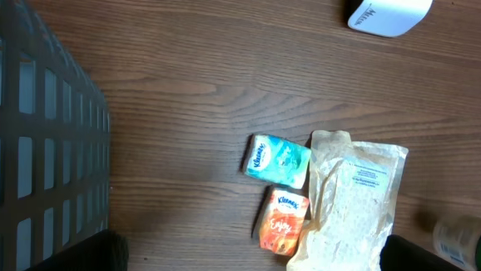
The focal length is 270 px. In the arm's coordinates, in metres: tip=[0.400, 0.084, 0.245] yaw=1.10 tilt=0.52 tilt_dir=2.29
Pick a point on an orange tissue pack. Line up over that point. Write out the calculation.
Orange tissue pack: at (281, 221)
Where the gripper would land: (210, 181)
Error right in the image ≈ 0.087 m
Error up in the image ≈ -0.048 m
Image right, in the arm's axes = (cos(yaw), sin(yaw)) = (cos(1.10), sin(1.10)) = (0.454, 0.891)
Image up, in the arm's axes = (-sin(yaw), cos(yaw)) = (-0.891, 0.454)
Move = error right · image right + error up · image up = 0.087 · (0.454, 0.891) + (-0.048) · (-0.891, 0.454) = (0.082, 0.056) m
Target = tip + move = (0.400, 0.084) + (0.082, 0.056) = (0.482, 0.140) m
Length of the move = √(0.082² + 0.056²) = 0.099 m
Lined up to begin with (within 0.02 m)? 0.099 ≥ 0.02, so no
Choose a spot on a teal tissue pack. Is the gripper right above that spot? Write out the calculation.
Teal tissue pack: at (277, 160)
Where the gripper would land: (210, 181)
Error right in the image ≈ 0.079 m
Error up in the image ≈ 0.027 m
Image right, in the arm's axes = (cos(yaw), sin(yaw)) = (cos(1.10), sin(1.10)) = (0.454, 0.891)
Image up, in the arm's axes = (-sin(yaw), cos(yaw)) = (-0.891, 0.454)
Move = error right · image right + error up · image up = 0.079 · (0.454, 0.891) + 0.027 · (-0.891, 0.454) = (0.012, 0.083) m
Target = tip + move = (0.400, 0.084) + (0.012, 0.083) = (0.412, 0.167) m
Length of the move = √(0.012² + 0.083²) = 0.084 m
Lined up (within 0.02 m)? 0.084 ≥ 0.02, so no
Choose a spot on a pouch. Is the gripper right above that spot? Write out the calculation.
Pouch: at (349, 218)
Where the gripper would land: (210, 181)
Error right in the image ≈ 0.173 m
Error up in the image ≈ -0.044 m
Image right, in the arm's axes = (cos(yaw), sin(yaw)) = (cos(1.10), sin(1.10)) = (0.454, 0.891)
Image up, in the arm's axes = (-sin(yaw), cos(yaw)) = (-0.891, 0.454)
Move = error right · image right + error up · image up = 0.173 · (0.454, 0.891) + (-0.044) · (-0.891, 0.454) = (0.118, 0.134) m
Target = tip + move = (0.400, 0.084) + (0.118, 0.134) = (0.518, 0.218) m
Length of the move = √(0.118² + 0.134²) = 0.179 m
Lined up (within 0.02 m)? 0.179 ≥ 0.02, so no
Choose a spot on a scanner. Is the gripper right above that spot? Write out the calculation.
Scanner: at (387, 12)
Where the gripper would land: (210, 181)
Error right in the image ≈ 0.213 m
Error up in the image ≈ 0.212 m
Image right, in the arm's axes = (cos(yaw), sin(yaw)) = (cos(1.10), sin(1.10)) = (0.454, 0.891)
Image up, in the arm's axes = (-sin(yaw), cos(yaw)) = (-0.891, 0.454)
Move = error right · image right + error up · image up = 0.213 · (0.454, 0.891) + 0.212 · (-0.891, 0.454) = (-0.092, 0.286) m
Target = tip + move = (0.400, 0.084) + (-0.092, 0.286) = (0.308, 0.370) m
Length of the move = √((-0.092)² + 0.286²) = 0.300 m
Lined up (within 0.02 m)? 0.300 ≥ 0.02, so no
